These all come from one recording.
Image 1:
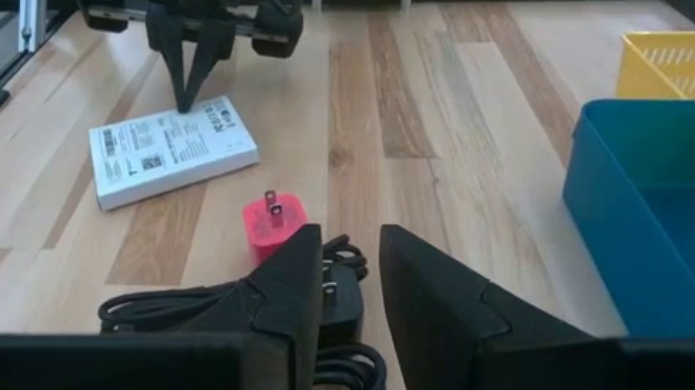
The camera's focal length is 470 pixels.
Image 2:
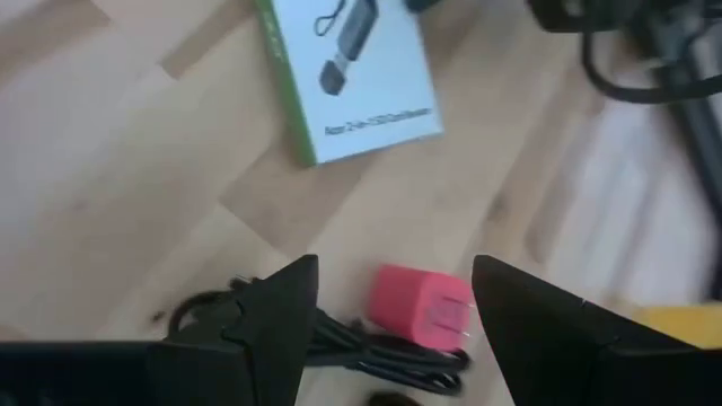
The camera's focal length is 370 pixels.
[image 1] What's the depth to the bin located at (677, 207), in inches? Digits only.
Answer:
12.1
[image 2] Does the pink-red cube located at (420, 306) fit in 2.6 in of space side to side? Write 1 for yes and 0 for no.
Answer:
1
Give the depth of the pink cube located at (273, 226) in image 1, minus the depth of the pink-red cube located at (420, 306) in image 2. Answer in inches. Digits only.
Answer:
3.8
